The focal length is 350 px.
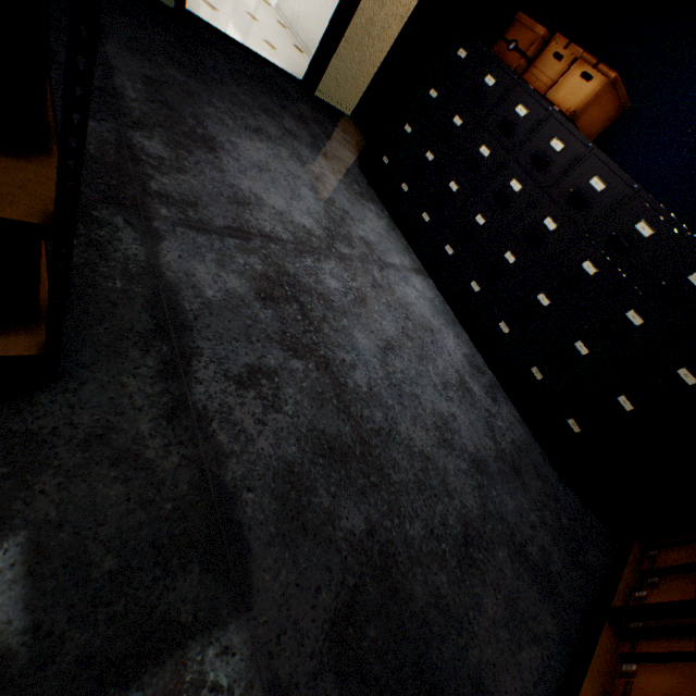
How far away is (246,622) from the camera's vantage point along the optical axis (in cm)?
90

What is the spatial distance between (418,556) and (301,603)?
0.52 meters

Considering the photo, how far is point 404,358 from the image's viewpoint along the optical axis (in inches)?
80.4

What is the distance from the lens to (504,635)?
1.34 meters

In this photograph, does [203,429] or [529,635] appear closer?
[203,429]

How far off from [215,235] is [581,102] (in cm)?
242

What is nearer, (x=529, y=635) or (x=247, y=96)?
(x=529, y=635)

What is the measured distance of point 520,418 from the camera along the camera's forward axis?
2480 mm

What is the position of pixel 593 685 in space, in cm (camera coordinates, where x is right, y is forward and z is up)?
(92, 131, -127)

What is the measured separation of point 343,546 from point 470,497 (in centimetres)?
80

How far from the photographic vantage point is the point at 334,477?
130cm

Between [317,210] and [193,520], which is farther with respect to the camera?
[317,210]

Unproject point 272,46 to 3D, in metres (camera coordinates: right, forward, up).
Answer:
(-0.94, 4.34, 3.77)

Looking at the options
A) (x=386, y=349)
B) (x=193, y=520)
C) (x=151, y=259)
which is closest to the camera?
(x=193, y=520)

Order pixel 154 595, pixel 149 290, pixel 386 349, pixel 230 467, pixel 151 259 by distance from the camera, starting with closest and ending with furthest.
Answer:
pixel 154 595, pixel 230 467, pixel 149 290, pixel 151 259, pixel 386 349

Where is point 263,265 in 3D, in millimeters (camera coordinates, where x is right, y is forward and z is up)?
(-430, 1773, 418)

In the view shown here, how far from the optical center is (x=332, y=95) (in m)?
4.29

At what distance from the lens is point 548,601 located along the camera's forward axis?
1590 mm

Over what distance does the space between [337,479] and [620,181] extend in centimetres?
234

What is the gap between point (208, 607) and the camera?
0.87 m

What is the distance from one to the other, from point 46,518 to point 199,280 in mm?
957

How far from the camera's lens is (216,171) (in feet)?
6.62

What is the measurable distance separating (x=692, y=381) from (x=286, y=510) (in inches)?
86.5
